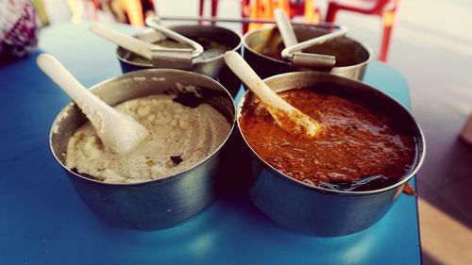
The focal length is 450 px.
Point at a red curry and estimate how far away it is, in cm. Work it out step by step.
Position in the image: (334, 146)
Opposite edges: (240, 124), (413, 159)
Apparent size = √((413 − 240)² + (159 − 124)²) = 177 px
True size ≈ 13.0 cm
Depth = focal length × true size / apparent size = 450 × 13.0 / 177 = 33.1 cm
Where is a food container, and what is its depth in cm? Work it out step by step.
Position in the image: (322, 200)
Opposite edges: (295, 230), (371, 87)
Apparent size = √((371 − 295)² + (230 − 87)²) = 162 px
True size ≈ 10.3 cm
Depth = focal length × true size / apparent size = 450 × 10.3 / 162 = 28.6 cm
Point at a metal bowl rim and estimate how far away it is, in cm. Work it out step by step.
Position in the image: (159, 179)
Opposite edges: (51, 151), (234, 106)
Apparent size = √((234 − 51)² + (151 − 106)²) = 188 px
True size ≈ 11.2 cm
Depth = focal length × true size / apparent size = 450 × 11.2 / 188 = 26.8 cm
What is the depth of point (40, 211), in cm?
33.8
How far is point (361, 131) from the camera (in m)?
0.35
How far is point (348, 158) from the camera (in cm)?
32.3
